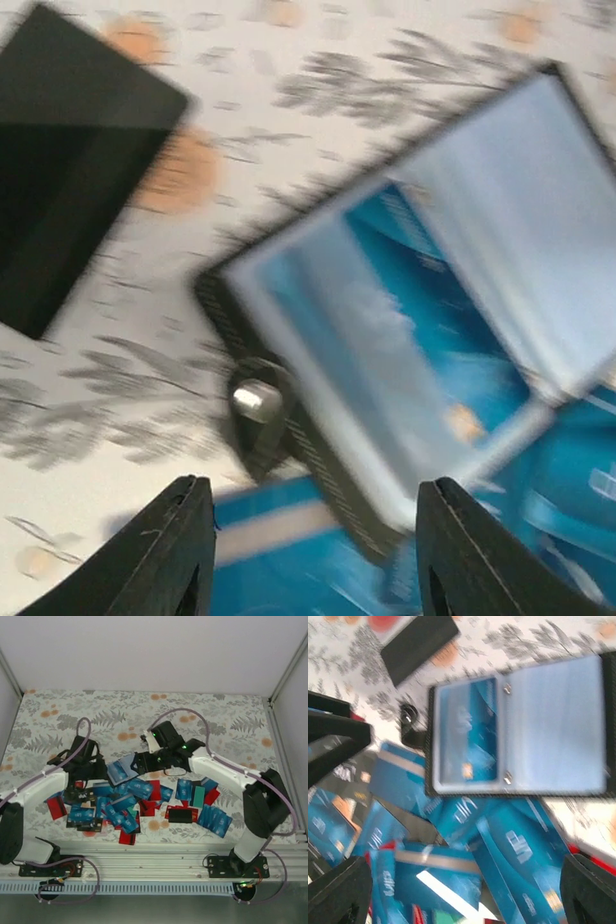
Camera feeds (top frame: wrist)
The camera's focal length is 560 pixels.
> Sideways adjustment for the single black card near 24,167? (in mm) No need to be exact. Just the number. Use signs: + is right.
-83
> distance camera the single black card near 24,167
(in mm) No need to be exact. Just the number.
155
